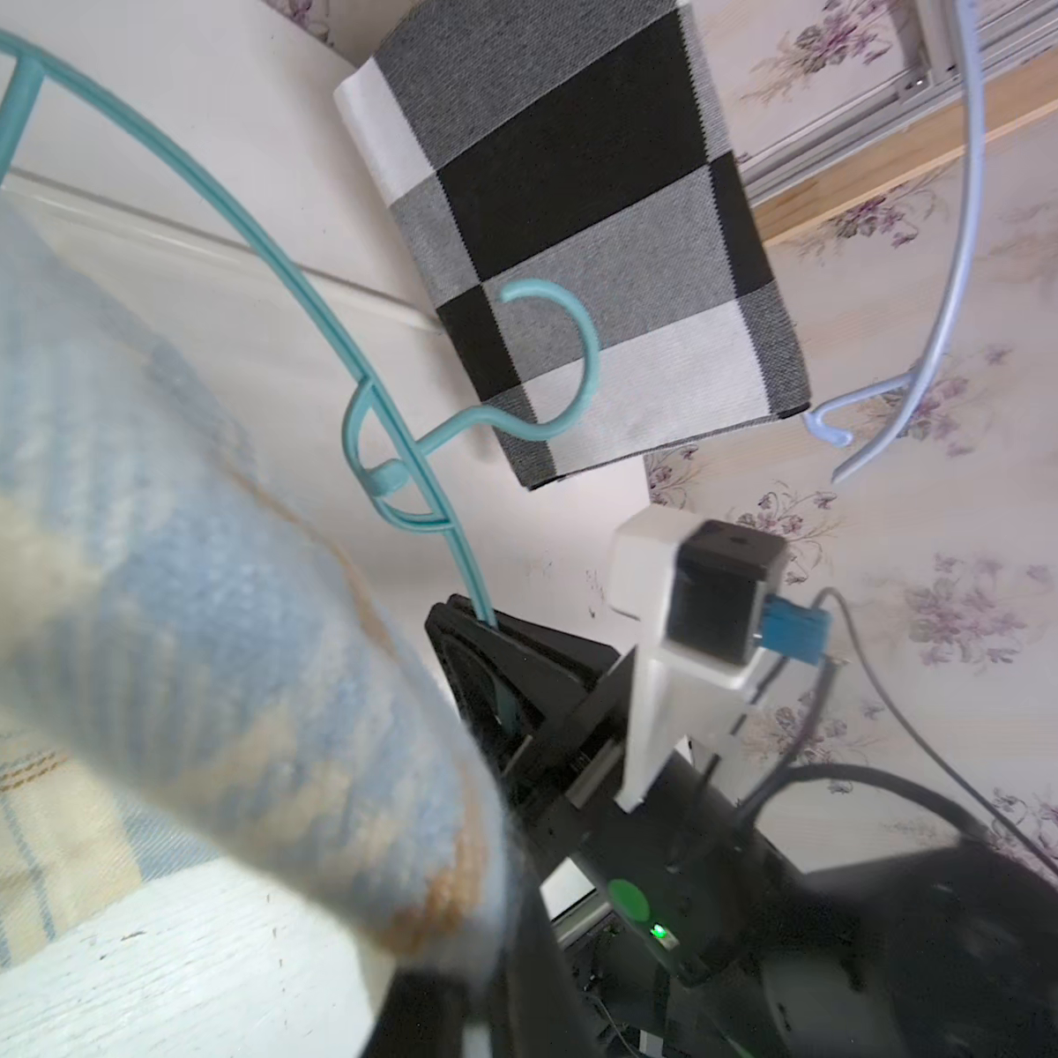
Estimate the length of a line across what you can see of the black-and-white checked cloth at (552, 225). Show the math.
Real size ~ 21.7 cm
Opposite edges: (420, 267), (737, 167)
Size in pixels = sqrt((737 - 420)**2 + (267 - 167)**2) = 332 px
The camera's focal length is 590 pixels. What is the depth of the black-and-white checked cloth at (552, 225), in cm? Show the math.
Distance = focal length * real size / size in pixels = 590 * 21.7 / 332 = 38.6 cm
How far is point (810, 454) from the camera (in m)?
0.739
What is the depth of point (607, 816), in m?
0.198
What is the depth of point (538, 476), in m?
0.500
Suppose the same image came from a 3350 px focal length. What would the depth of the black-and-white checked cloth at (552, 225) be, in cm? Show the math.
Distance = focal length * real size / size in pixels = 3350 * 21.7 / 332 = 219.0 cm
